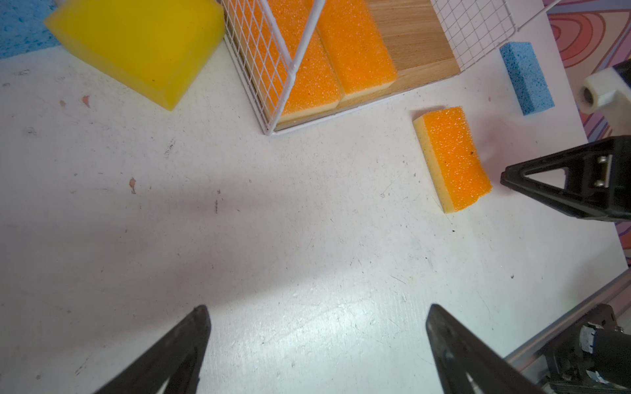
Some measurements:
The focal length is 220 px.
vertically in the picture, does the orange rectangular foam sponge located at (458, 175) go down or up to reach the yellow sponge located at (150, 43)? up
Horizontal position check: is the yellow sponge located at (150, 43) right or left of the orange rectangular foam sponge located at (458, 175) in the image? left
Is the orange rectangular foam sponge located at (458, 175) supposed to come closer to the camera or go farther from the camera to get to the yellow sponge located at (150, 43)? closer
